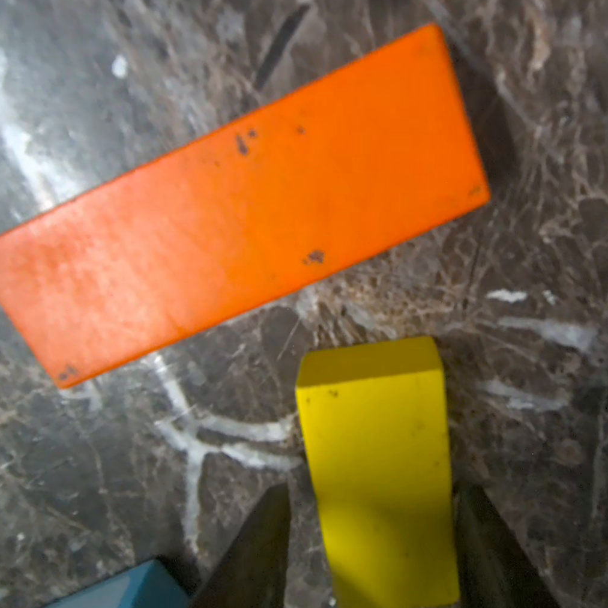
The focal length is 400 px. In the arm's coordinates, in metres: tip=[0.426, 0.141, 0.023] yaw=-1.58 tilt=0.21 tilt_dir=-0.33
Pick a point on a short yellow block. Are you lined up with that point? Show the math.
Short yellow block: pixel (377, 465)
Spot straight below the gripper: (367, 505)
Offset right in the picture: about 0.001 m
Offset up in the picture: about 0.016 m
Picture right, in the arm's axes = (cos(yaw), sin(yaw)) = (cos(-1.58), sin(-1.58)) = (-0.009, -1.000)
Picture up, in the arm's axes = (-sin(yaw), cos(yaw)) = (1.000, -0.009)
Move = offset right * picture right + offset up * picture up = 0.001 * (-0.009, -1.000) + 0.016 * (1.000, -0.009) = (0.016, -0.001) m
Target = tip + move = (0.426, 0.141) + (0.016, -0.001) = (0.442, 0.140) m
Length of the move = sqrt(0.016^2 + (-0.001)^2) = 0.016 m
Lined up (within 0.02 m)? 0.016 < 0.02, so yes
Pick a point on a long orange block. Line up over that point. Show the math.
Long orange block: pixel (231, 202)
Spot straight below the gripper: (367, 505)
Offset right in the picture: about -0.025 m
Offset up in the picture: about 0.067 m
Picture right, in the arm's axes = (cos(yaw), sin(yaw)) = (cos(-1.58), sin(-1.58)) = (-0.009, -1.000)
Picture up, in the arm's axes = (-sin(yaw), cos(yaw)) = (1.000, -0.009)
Move = offset right * picture right + offset up * picture up = -0.025 * (-0.009, -1.000) + 0.067 * (1.000, -0.009) = (0.067, 0.024) m
Target = tip + move = (0.426, 0.141) + (0.067, 0.024) = (0.493, 0.165) m
Length of the move = sqrt(0.067^2 + 0.024^2) = 0.071 m
Lined up already (within 0.02 m)? 0.071 >= 0.02, so no
